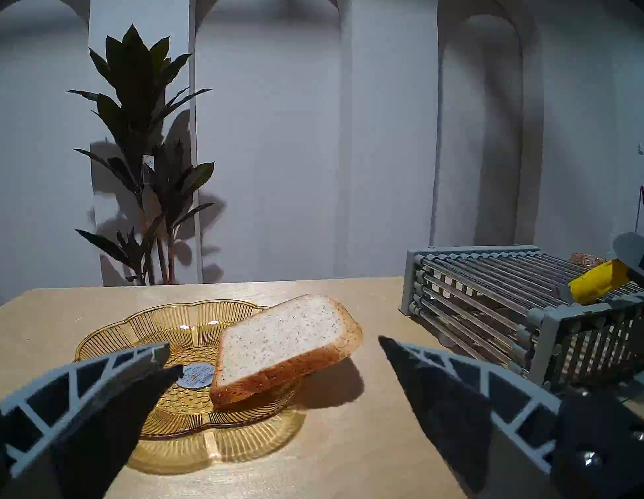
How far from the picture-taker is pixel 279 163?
69.22 inches

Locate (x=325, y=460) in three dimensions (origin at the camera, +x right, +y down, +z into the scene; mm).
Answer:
(4, 140, 200)

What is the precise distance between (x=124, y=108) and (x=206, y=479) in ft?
4.548

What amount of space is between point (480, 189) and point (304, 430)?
2193mm

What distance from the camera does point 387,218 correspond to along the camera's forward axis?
1765 millimetres

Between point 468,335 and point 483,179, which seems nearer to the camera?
point 468,335

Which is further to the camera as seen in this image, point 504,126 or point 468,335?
point 504,126

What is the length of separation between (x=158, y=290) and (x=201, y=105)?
4.693 ft

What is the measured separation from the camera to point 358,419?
9.53 inches

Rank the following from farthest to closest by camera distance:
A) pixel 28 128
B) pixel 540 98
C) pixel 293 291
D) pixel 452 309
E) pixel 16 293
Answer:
pixel 540 98, pixel 16 293, pixel 28 128, pixel 293 291, pixel 452 309

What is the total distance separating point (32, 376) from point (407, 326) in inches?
16.50

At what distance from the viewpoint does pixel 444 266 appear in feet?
1.257

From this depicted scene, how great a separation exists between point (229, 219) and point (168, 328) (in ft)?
4.852

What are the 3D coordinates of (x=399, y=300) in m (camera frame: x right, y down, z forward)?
(0.118, 0.076, 0.491)

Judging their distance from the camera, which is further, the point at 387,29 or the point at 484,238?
the point at 484,238

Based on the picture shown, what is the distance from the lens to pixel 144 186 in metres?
1.312

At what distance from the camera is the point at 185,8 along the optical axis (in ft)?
4.316

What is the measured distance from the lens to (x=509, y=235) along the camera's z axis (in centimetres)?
221.1

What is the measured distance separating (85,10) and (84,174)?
0.893 meters

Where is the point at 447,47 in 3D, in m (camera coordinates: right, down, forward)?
(0.773, -1.214, 1.856)

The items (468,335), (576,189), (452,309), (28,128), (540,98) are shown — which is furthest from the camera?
(576,189)

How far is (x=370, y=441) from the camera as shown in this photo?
8.65 inches

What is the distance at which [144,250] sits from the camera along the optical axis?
127.3 centimetres
